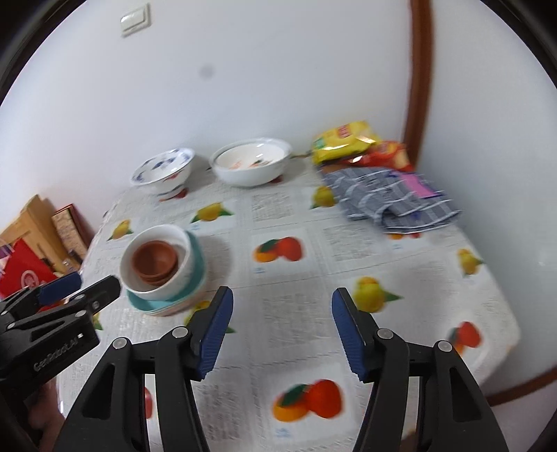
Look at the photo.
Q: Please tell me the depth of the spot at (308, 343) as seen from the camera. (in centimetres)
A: Its depth is about 24.7 cm.
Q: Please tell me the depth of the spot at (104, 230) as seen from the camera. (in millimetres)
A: 418 mm or so.
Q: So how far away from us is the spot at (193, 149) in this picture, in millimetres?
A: Close to 545 mm.
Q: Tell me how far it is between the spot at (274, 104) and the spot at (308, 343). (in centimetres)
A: Straight line: 55.9 cm.
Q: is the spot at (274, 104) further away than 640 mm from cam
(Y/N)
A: N.
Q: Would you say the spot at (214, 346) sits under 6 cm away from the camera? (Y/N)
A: N.
